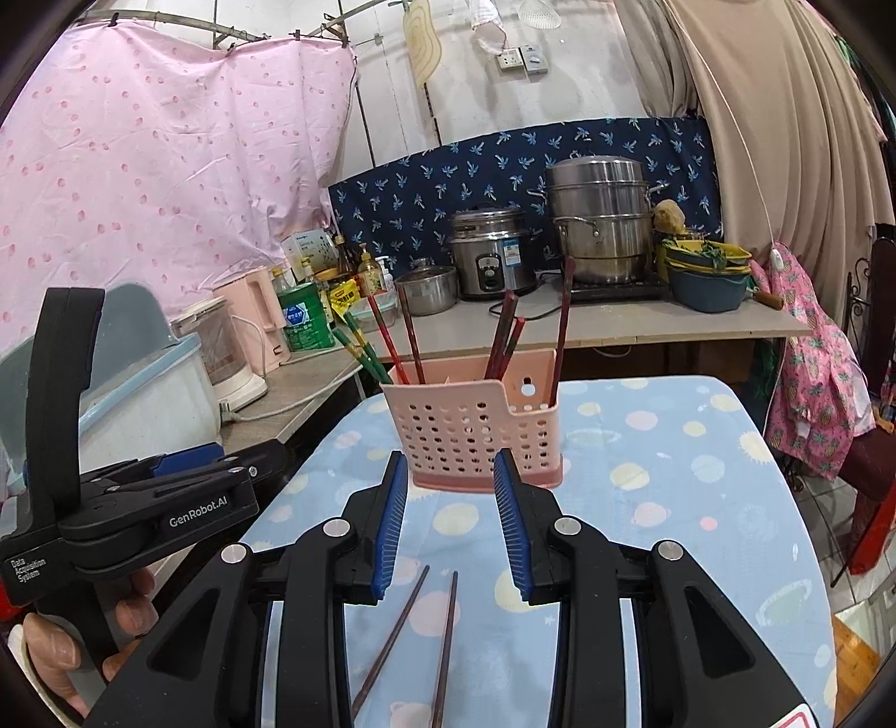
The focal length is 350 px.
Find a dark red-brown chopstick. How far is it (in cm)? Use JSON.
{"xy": [402, 617], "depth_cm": 25.7}
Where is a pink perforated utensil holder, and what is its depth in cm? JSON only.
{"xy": [452, 423], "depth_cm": 35.8}
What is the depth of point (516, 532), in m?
0.082
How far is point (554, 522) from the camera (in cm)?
7.8
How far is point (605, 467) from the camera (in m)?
0.371
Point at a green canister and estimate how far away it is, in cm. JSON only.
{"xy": [306, 330], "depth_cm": 82.5}
